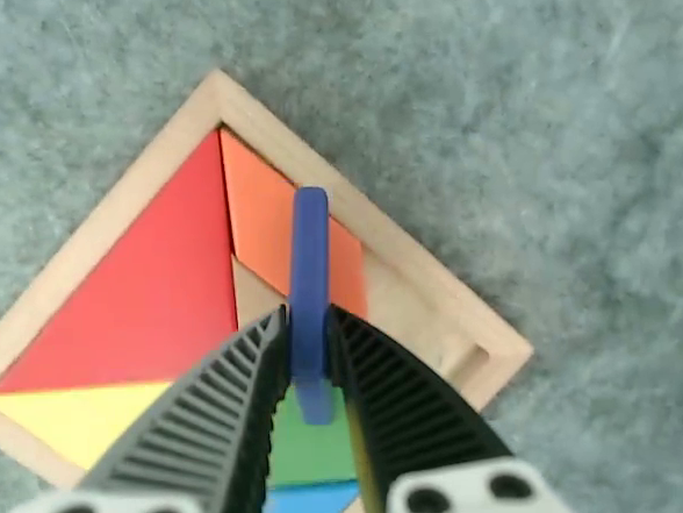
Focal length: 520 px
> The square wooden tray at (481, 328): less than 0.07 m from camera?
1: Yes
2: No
2
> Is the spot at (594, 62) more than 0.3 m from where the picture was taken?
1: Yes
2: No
2
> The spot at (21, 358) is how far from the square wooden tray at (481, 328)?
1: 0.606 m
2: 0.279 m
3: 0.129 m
3
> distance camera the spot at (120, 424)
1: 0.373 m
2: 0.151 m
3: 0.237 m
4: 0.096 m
2
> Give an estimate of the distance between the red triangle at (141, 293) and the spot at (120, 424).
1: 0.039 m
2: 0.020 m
1
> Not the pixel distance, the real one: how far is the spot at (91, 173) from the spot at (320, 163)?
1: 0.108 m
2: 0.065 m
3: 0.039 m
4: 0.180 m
2
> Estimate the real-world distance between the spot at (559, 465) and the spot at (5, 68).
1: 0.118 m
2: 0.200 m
2
